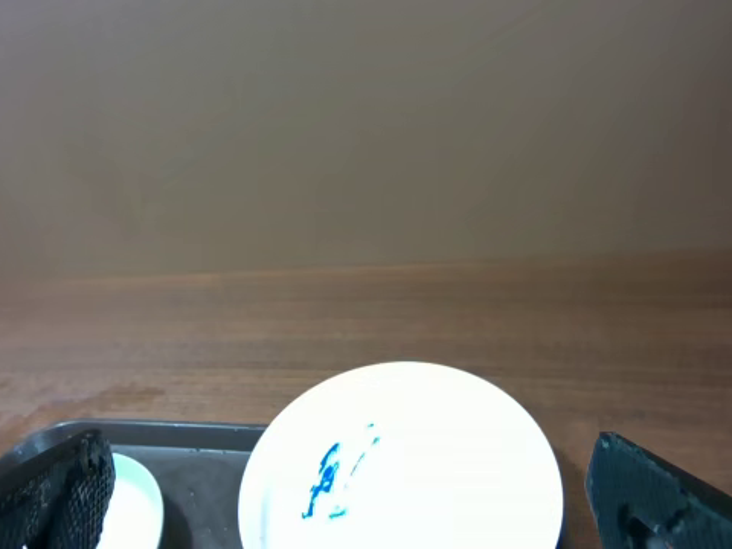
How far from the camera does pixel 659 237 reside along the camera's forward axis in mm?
561

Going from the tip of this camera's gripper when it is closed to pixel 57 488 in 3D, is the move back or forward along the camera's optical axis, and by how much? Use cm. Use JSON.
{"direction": "back", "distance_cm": 1.9}

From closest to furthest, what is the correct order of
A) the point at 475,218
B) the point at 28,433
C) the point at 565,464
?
the point at 565,464 < the point at 28,433 < the point at 475,218

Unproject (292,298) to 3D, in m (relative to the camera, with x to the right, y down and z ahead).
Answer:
(-0.087, 0.028, 0.581)

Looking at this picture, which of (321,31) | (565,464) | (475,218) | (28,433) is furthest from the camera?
(475,218)

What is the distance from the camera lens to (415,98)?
543 millimetres

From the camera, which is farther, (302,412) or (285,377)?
(285,377)

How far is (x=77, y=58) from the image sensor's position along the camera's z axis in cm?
59.2

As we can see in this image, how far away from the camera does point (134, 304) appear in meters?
0.632

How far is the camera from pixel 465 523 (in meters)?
0.272

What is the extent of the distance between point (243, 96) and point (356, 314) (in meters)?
0.290

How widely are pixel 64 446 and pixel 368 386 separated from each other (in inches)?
11.22

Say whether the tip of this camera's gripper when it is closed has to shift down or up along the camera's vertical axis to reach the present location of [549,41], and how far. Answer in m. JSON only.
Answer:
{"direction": "up", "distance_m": 0.266}

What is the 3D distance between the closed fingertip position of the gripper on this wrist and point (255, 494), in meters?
0.231

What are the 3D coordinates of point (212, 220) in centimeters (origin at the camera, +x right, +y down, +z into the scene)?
(-20.6, -7.3, 65.9)

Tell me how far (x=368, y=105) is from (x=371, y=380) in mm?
331

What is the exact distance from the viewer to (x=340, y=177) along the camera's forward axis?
59.9cm

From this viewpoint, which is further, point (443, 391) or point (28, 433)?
point (28, 433)

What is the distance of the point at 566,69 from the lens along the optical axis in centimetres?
50.4

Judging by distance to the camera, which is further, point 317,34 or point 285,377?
point 317,34

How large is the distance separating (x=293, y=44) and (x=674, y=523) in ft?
1.848

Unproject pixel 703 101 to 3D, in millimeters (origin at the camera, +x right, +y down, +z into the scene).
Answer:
(334, -171, 494)

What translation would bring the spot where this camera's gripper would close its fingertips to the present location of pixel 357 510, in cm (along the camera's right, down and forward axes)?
(-0.2, 10.3, 19.3)

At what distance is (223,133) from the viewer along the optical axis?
60.2 cm

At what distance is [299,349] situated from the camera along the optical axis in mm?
478

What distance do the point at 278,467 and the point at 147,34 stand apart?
514mm

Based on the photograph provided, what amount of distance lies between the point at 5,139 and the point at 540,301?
0.726m
